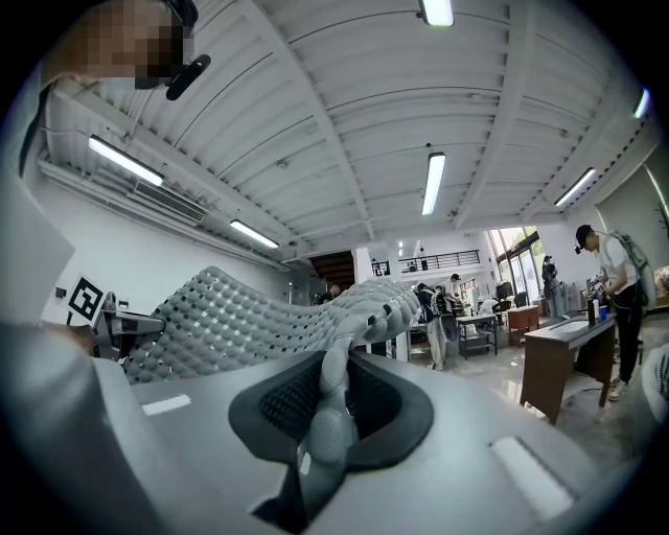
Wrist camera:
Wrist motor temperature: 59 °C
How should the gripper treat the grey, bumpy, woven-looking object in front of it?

Grip it gently by an edge and move it slowly, so that its textured surface isn't pulled or snagged.

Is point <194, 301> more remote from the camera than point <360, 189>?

No.

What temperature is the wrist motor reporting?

59 °C

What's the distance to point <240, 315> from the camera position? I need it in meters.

Approx. 0.31 m.

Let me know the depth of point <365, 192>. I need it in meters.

Approx. 2.28 m.

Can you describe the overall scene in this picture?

This is a wide fisheye view of a bright indoor workspace with a white ceiling and long strip lights. A grey, bumpy, woven-looking object fills the middle of the view, close to the camera. Farther back there are desks and a few people, including one in a cap standing by a desk on the right.

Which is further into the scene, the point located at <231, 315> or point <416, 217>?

Point <416, 217>.

